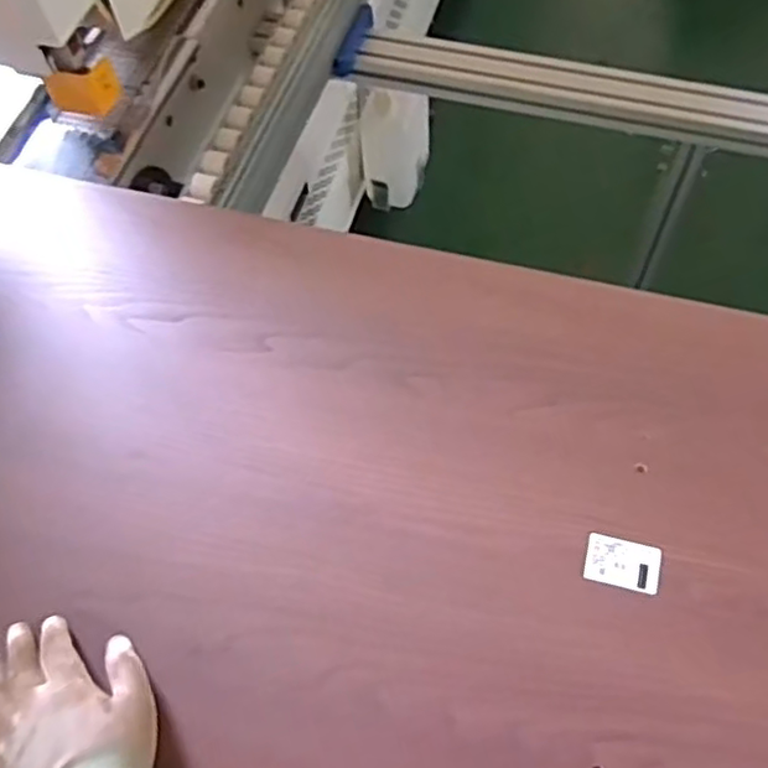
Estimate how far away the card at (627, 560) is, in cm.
61.8
